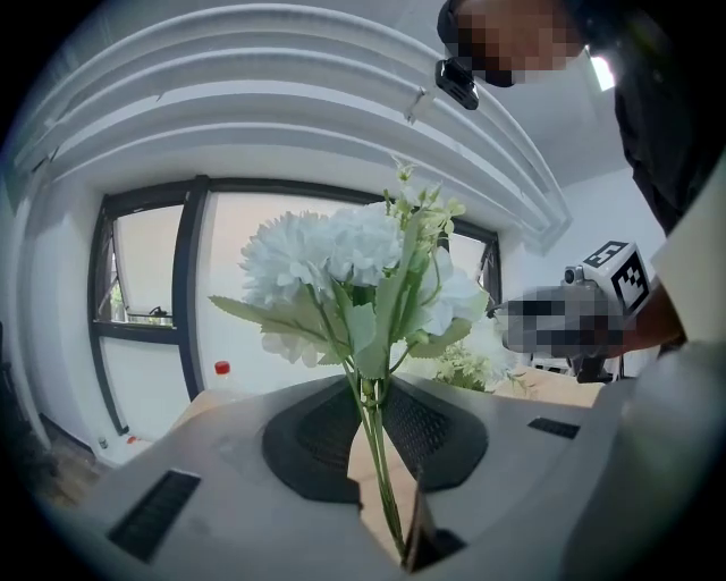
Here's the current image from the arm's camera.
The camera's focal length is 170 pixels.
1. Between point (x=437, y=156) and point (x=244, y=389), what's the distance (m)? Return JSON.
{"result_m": 1.759}
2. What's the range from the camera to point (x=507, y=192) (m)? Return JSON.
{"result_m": 1.040}
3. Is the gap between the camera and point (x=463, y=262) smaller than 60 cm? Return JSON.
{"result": false}
